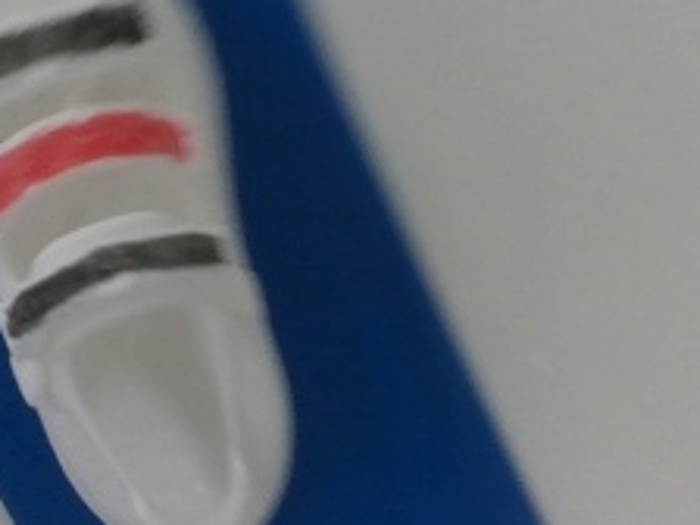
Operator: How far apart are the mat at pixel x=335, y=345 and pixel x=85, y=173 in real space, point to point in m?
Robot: 0.074 metres.
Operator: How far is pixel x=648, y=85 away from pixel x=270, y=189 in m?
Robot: 0.079 metres.
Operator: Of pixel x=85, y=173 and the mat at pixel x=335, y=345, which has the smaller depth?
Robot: Pixel x=85, y=173.
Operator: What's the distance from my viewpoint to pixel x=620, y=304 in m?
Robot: 0.290 metres.
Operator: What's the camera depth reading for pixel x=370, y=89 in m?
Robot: 0.273 metres.
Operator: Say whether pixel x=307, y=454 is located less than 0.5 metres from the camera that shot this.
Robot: Yes.
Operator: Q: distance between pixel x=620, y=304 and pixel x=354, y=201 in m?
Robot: 0.059 metres.
